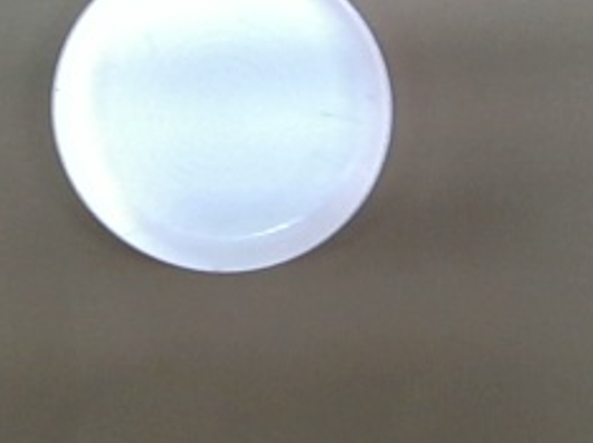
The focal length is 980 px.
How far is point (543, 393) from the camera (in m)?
0.61
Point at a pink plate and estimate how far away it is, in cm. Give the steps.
Pixel: (226, 107)
Endpoints: (51, 110), (391, 110)
Size in the image = 391 - 51 = 340 px
Actual size ≈ 18.8 cm
Depth = focal length × actual size / size in the image = 980 × 18.8 / 340 = 54.2 cm
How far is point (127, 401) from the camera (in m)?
0.61
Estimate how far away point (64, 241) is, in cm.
58.2
